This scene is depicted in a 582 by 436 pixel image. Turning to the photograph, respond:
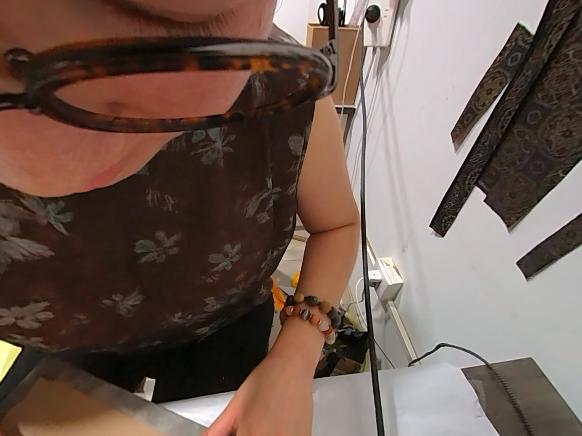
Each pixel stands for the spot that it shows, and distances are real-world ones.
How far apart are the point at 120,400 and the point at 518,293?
52.0 centimetres

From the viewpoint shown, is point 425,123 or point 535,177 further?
point 425,123

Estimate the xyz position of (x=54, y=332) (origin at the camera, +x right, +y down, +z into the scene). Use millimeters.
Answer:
(-198, 96, 206)

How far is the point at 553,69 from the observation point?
31.8 cm

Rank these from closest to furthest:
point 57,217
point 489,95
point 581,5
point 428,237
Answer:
1. point 57,217
2. point 581,5
3. point 489,95
4. point 428,237

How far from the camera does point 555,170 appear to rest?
30.9 centimetres

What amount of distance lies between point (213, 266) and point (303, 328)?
0.133 m

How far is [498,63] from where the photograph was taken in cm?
38.2

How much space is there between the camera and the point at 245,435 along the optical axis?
0.679 feet

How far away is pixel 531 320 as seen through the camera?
32.9 centimetres

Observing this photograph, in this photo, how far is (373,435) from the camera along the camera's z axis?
25.0 centimetres

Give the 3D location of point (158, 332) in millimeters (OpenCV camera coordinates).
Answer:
(-142, 122, 262)

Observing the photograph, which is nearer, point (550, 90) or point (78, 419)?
point (78, 419)

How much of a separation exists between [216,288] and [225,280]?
0.012 m

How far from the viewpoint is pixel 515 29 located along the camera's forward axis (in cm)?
35.5

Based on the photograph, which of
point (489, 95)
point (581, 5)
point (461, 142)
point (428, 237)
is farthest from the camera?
point (428, 237)

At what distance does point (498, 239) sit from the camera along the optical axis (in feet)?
1.256

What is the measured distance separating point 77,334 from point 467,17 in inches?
29.29

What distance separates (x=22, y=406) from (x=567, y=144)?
2.259ft

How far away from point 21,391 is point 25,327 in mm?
154

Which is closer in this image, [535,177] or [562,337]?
[562,337]

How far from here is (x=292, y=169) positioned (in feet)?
0.809

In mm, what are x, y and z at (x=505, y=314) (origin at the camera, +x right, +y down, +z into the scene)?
(316, 142, 361)
